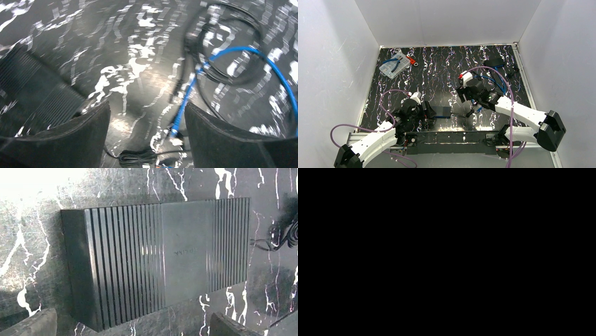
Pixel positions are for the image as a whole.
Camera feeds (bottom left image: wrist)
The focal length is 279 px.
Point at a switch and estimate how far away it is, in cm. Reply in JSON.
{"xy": [165, 258], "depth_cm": 17.1}
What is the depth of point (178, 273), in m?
0.180
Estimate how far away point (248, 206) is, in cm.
20.8
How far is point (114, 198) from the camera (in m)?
0.172
